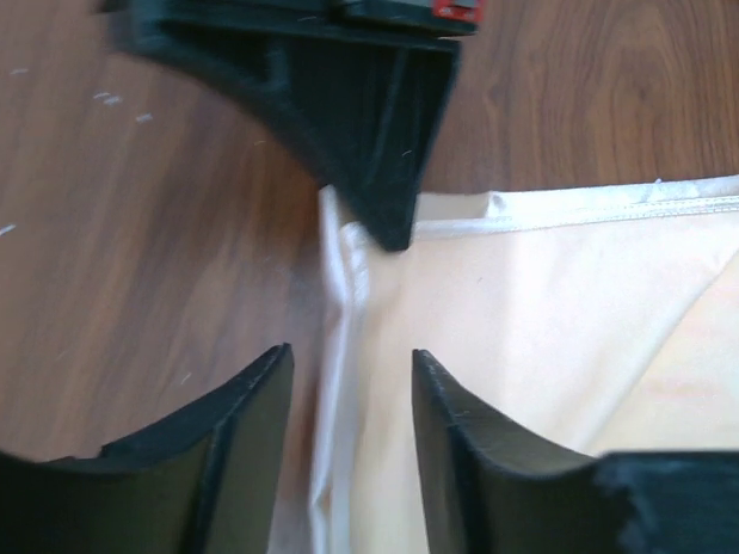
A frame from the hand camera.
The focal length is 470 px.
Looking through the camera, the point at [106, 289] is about 22 cm away.
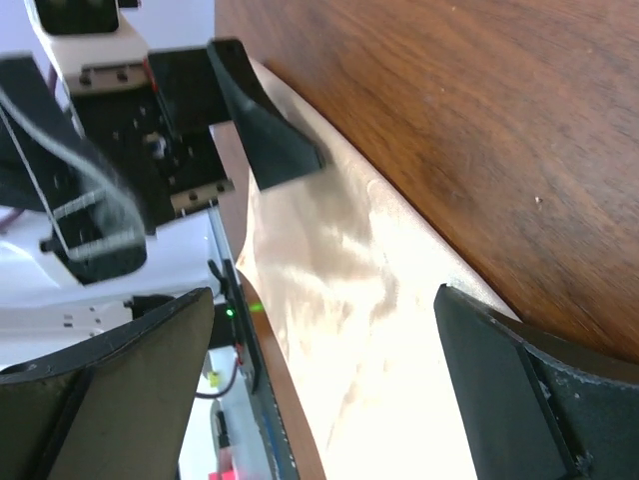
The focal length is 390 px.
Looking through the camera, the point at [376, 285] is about 20 cm away.
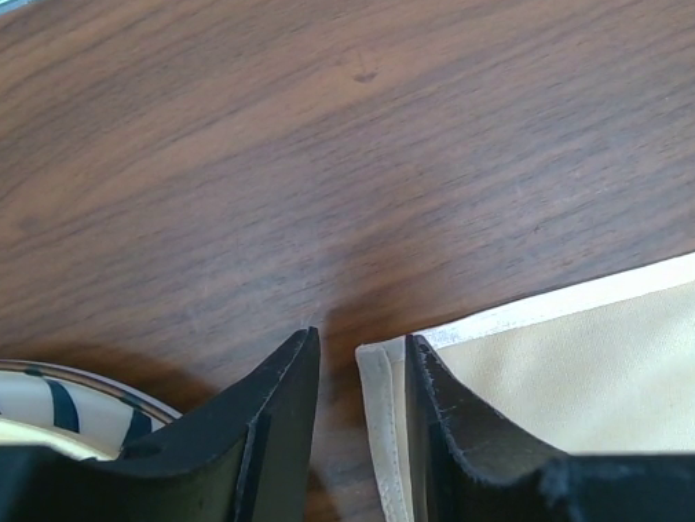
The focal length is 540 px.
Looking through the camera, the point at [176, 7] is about 17 cm away.
